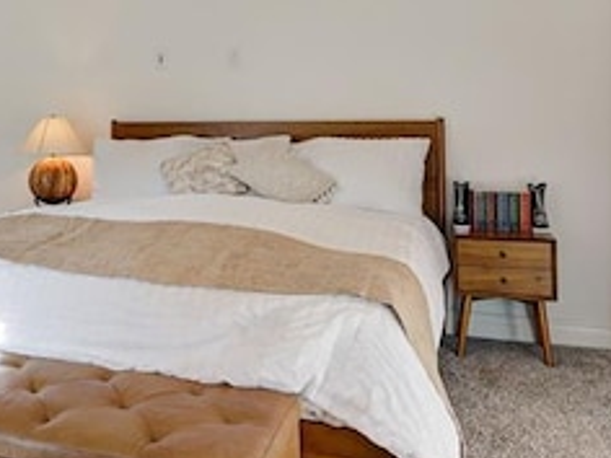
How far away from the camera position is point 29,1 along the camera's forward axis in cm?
425

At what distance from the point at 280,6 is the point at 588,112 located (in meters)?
1.71

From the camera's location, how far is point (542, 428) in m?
2.83

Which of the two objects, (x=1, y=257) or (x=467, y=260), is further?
(x=467, y=260)

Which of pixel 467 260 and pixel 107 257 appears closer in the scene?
pixel 107 257

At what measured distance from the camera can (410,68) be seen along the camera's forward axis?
3804 mm

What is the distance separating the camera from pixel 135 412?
1616 mm

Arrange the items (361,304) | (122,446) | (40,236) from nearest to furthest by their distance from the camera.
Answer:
(122,446)
(361,304)
(40,236)

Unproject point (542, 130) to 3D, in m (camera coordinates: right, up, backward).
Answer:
(1.18, 0.54, -3.73)

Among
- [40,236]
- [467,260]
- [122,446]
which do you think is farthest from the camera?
[467,260]

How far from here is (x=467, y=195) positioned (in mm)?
3717

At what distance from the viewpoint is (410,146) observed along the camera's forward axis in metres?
3.58

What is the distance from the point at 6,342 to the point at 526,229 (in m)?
2.53

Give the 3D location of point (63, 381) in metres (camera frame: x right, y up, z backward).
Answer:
(-0.65, -0.39, -1.77)

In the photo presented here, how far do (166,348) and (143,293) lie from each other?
0.57 ft

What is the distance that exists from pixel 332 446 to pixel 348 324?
1.09 feet

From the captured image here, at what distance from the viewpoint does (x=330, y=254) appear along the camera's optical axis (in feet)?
7.51

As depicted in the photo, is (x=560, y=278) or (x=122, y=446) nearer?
(x=122, y=446)

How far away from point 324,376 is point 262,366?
0.16 metres

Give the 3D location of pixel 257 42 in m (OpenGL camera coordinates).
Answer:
(-0.31, 1.12, -3.95)

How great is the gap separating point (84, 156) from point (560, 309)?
2871 millimetres

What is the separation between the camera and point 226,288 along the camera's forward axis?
6.53 feet

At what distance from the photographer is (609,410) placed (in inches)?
120
